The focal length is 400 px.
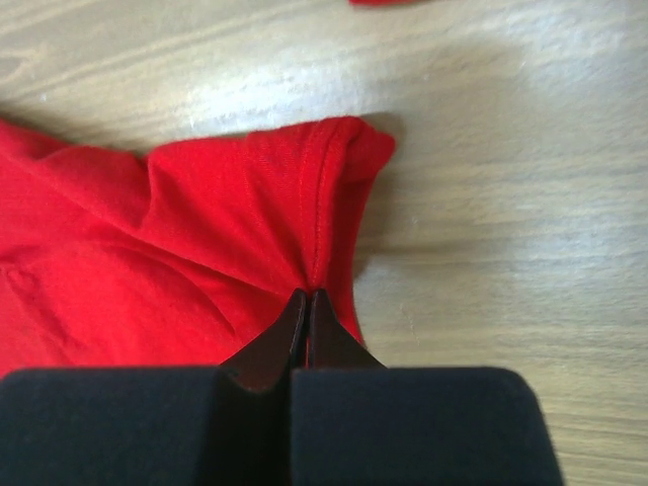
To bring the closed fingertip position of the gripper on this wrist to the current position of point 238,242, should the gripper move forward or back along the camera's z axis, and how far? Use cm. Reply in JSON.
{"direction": "forward", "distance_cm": 3.3}

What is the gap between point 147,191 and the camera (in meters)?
0.19

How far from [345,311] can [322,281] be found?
28 mm

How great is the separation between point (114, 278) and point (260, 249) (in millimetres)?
99

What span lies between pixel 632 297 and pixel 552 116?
74 millimetres

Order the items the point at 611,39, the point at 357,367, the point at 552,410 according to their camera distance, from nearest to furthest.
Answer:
the point at 357,367 < the point at 611,39 < the point at 552,410

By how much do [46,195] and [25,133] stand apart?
36 millimetres

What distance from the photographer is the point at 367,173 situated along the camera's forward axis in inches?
6.15

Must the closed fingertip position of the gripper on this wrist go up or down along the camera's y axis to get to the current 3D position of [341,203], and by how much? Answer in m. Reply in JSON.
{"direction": "up", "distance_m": 0.037}

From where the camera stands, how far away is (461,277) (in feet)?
0.54

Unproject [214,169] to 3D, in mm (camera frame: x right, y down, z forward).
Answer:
(-50, -33, 175)

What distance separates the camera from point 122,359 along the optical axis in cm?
24.4

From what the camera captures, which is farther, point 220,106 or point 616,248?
point 220,106

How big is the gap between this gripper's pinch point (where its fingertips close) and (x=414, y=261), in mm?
49

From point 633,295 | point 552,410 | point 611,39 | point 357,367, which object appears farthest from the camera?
point 552,410

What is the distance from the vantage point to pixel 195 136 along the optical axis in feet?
0.60

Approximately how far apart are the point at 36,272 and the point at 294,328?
0.744 ft

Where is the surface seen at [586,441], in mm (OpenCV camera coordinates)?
(114, 86, 171)

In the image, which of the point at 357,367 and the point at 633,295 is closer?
the point at 357,367

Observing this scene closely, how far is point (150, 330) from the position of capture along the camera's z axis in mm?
223

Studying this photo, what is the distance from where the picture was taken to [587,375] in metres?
0.16

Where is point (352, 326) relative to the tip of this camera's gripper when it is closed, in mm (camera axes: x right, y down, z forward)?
(18, 18, 37)

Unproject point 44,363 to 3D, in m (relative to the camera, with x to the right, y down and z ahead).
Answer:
(-0.203, 0.085, 0.281)

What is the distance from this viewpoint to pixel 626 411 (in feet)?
0.53

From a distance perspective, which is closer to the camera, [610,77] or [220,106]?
[610,77]

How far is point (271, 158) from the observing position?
0.16 metres

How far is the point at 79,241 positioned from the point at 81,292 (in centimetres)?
3.5
